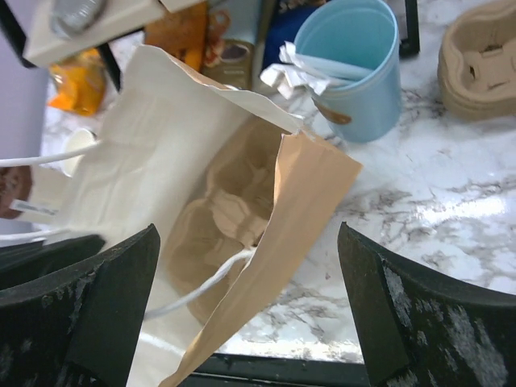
To get my fingers lined up with the spare carrier near (484, 56), which way and how far do I move sideways?
0.260 metres to the right
how far ahead along the gripper direction is the moulded cup carrier near (226, 218)
about 0.090 metres
Euclidean distance, fingertips → the light-blue cup near (357, 61)?
about 0.329 metres
Where is the moulded cup carrier near (226, 218) left-right relative to the gripper fingers, and how far?
0.024 metres to the left
